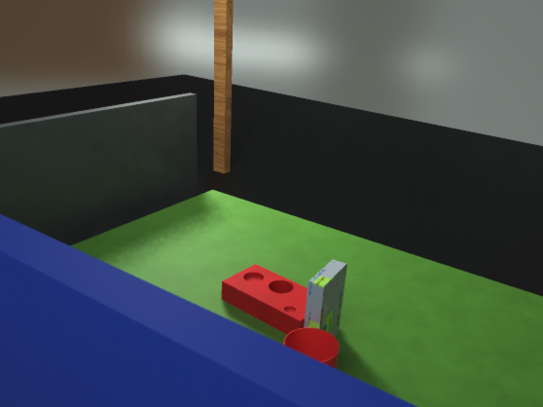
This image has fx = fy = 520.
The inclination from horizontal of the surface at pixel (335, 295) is 90°.
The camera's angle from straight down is 68°.
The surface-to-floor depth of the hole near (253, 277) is 8 millimeters.
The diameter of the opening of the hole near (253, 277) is 35 millimeters.
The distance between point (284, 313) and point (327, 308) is 86 millimeters.
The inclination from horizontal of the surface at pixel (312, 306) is 90°.
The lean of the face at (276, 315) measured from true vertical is 1°.
